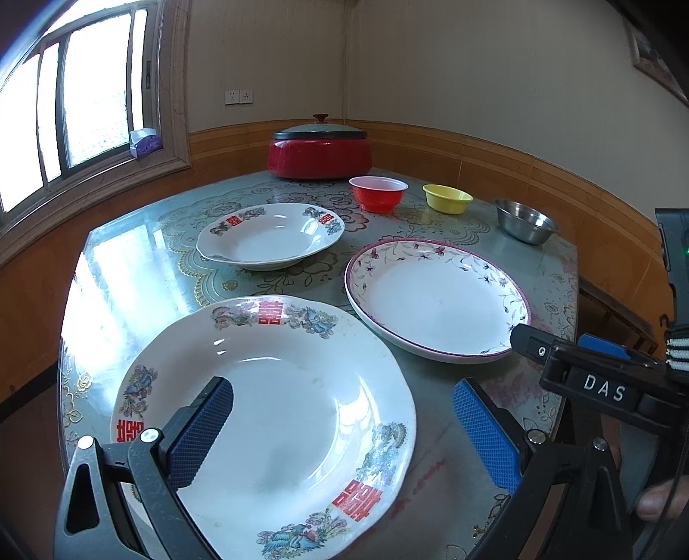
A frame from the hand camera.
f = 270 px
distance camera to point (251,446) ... 148 mm.
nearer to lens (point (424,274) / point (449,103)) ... Point (424,274).
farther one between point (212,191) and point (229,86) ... Point (229,86).
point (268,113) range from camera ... 1224 mm.
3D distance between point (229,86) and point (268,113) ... 306 mm.
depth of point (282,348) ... 203 mm.
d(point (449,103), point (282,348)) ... 1562 mm.
